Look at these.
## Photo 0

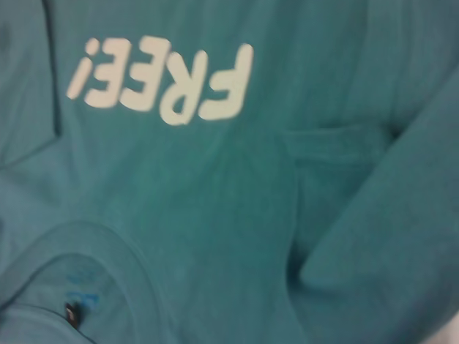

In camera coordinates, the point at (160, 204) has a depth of 29.0 cm.
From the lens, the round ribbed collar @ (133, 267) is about 29.2 cm away.
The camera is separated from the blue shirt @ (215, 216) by 26.3 cm.
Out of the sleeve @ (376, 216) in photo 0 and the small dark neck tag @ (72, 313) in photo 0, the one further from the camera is the small dark neck tag.
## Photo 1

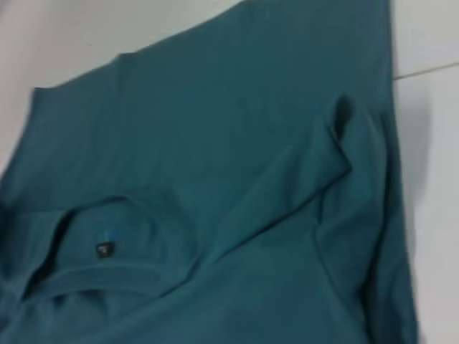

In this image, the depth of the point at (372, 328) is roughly 27.1 cm.
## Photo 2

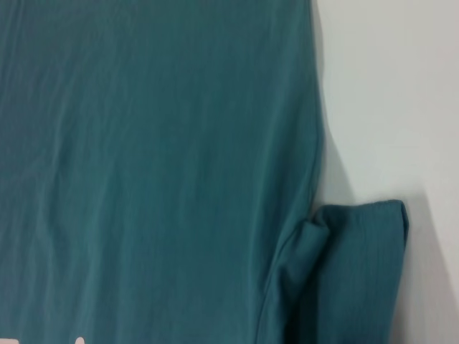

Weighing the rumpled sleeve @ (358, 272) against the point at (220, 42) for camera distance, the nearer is the rumpled sleeve @ (358, 272).
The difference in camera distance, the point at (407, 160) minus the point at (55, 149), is -16.6 cm.
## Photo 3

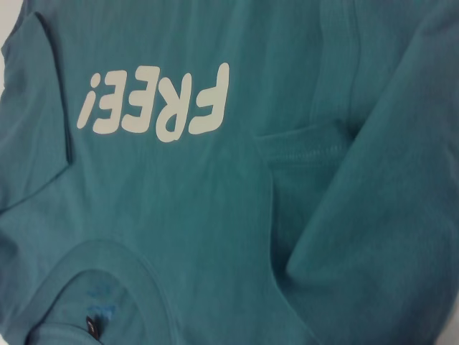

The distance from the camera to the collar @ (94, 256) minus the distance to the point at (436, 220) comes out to 15.4 cm.
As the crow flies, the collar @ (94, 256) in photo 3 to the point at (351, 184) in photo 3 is 22.5 cm.
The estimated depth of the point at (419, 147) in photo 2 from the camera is 21.9 cm.
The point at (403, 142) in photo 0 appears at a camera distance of 20.0 cm.
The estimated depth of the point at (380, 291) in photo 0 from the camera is 20.0 cm.
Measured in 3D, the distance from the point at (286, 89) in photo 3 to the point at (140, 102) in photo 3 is 13.9 cm.
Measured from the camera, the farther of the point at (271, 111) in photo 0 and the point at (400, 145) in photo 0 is the point at (271, 111) in photo 0.
